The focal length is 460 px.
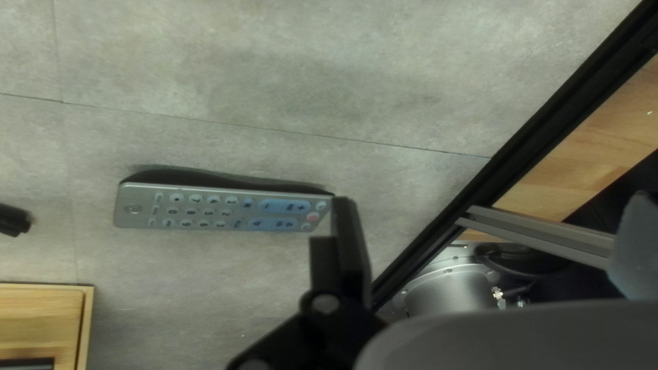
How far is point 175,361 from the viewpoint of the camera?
24.71 inches

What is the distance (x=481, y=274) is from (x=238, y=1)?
1.387 ft

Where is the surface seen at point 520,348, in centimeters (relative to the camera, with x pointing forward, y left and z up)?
(7.8, -3.2, -2.7)

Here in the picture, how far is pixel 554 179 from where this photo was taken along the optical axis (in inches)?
16.54

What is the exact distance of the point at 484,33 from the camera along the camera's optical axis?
27.6cm

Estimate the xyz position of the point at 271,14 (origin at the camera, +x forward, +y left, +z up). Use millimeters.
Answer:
(241, 29, 85)

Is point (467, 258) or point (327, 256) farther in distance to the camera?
point (467, 258)

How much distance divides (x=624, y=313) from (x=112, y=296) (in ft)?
1.496

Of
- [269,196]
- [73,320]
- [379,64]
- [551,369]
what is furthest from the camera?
[73,320]

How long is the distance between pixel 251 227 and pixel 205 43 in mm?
147

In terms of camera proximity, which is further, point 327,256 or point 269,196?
point 269,196

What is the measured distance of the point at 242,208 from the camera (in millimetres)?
328

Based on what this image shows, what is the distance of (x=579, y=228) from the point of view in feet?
1.016

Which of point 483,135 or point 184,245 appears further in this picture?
point 184,245

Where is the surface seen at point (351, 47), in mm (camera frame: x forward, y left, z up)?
(266, -12, 76)

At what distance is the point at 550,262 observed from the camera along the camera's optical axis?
483mm

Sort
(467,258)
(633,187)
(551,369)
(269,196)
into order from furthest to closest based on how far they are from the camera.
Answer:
(467,258)
(633,187)
(269,196)
(551,369)

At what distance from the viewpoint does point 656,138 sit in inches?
15.59

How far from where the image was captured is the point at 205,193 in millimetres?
305

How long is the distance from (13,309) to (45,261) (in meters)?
0.048

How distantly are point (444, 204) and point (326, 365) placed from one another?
331 mm

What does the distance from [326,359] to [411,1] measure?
202 mm

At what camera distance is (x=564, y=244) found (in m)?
0.310
